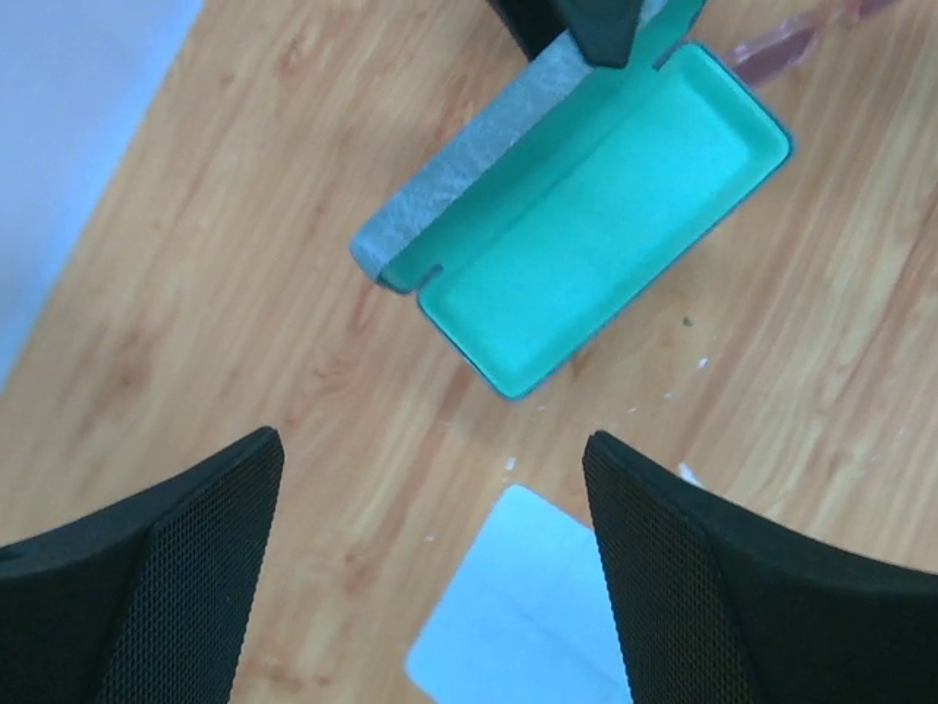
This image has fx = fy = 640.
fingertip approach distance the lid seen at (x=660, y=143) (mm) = 156
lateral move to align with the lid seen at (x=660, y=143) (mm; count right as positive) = +92
